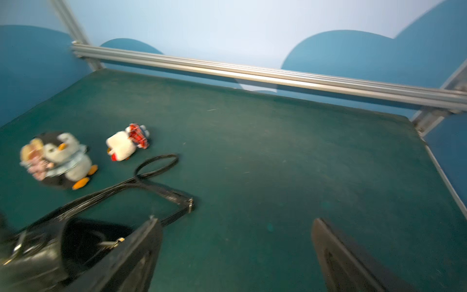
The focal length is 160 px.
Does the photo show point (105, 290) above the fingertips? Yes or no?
No.
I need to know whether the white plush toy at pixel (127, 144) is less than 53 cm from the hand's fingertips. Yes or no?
yes
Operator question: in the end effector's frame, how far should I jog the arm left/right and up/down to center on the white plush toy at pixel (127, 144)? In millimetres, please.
Move 256 mm to the left and 94 mm down.
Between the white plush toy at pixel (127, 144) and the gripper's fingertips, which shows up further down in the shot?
The gripper's fingertips are further down in the shot.
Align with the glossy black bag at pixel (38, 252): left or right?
Going by the photo, left.
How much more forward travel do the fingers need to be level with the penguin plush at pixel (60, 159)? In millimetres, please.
That'd be 201 mm.
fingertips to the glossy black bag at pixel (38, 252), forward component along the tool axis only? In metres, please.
Around 0.037 m to go.
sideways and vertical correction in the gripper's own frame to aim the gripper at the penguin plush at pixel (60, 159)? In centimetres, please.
In the tool frame, pointing the fingers straight at the penguin plush at pixel (60, 159) calls for a shift of 33.6 cm to the left and 8.5 cm down.
